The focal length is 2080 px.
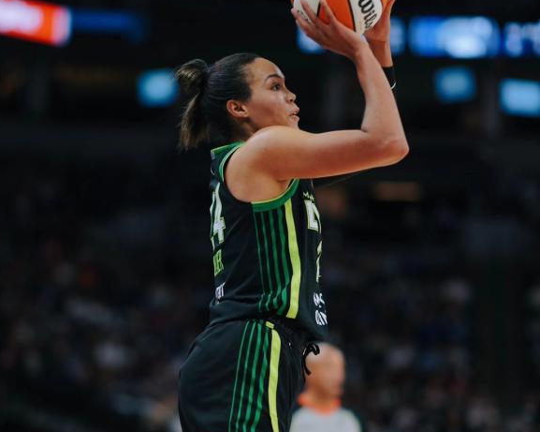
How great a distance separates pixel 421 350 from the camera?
36.2 m

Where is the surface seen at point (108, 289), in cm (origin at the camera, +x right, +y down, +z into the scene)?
(-310, 140, 3975)

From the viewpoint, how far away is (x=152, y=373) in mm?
34101

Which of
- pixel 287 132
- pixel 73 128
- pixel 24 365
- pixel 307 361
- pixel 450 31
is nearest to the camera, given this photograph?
pixel 287 132

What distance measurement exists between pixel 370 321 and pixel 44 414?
9591mm

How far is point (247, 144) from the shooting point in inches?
283

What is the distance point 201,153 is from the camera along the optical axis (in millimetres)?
41028

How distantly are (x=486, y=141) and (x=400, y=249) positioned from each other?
316cm

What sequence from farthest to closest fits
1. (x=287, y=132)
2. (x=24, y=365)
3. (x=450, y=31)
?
(x=450, y=31) → (x=24, y=365) → (x=287, y=132)

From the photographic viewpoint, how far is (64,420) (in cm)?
3012

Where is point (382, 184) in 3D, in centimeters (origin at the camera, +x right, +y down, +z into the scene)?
(252, -71, 4677)

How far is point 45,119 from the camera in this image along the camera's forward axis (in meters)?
48.0

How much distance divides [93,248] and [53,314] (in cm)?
699

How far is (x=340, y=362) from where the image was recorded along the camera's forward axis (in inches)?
494

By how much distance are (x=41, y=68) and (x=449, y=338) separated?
48.2ft

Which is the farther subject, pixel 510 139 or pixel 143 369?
pixel 510 139

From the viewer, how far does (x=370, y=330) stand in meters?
37.4

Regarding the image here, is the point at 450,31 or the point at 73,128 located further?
the point at 73,128

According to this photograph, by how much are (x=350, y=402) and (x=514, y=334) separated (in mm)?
6656

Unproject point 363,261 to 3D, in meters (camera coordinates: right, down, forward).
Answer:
(1.88, 0.92, 41.92)

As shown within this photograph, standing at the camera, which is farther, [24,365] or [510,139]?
[510,139]

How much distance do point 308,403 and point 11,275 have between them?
24.6m

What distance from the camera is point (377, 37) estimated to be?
8030 mm
